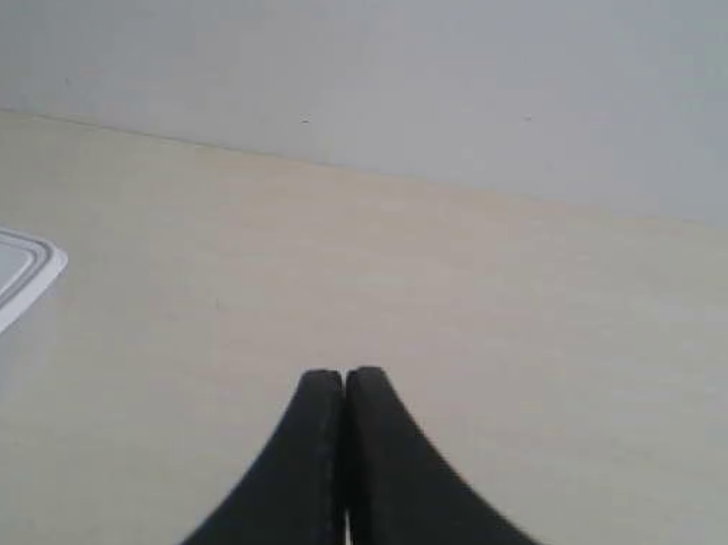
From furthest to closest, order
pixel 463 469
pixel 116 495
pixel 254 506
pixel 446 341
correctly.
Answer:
pixel 446 341
pixel 463 469
pixel 116 495
pixel 254 506

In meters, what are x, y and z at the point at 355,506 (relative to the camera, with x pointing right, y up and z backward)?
(-0.001, -0.033, -0.103)

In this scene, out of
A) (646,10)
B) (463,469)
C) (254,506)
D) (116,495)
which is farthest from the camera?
(646,10)

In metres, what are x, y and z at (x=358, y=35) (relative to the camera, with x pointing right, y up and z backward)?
(-0.005, 0.217, -0.639)

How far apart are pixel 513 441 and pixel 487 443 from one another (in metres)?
0.016

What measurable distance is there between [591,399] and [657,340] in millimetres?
102

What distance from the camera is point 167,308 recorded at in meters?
0.475

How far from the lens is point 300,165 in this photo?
2.317 feet

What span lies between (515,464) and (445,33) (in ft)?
1.289

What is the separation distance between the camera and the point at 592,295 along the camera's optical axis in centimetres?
57.0

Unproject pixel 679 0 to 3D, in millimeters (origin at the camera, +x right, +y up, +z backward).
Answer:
(263, 228, -599)

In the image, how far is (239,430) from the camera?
0.392 meters

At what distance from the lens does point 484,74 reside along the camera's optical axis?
2.125 ft

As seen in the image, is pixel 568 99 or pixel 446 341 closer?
pixel 446 341

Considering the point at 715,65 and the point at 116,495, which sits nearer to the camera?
the point at 116,495

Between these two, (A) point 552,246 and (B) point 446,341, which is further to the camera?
(A) point 552,246

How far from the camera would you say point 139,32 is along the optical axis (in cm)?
65.8

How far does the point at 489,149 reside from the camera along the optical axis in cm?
68.7

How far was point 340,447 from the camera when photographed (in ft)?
0.323

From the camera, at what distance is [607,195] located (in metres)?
0.701

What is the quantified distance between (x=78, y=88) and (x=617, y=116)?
1.701 ft

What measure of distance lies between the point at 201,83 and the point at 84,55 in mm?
117

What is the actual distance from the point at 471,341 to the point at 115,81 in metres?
0.441
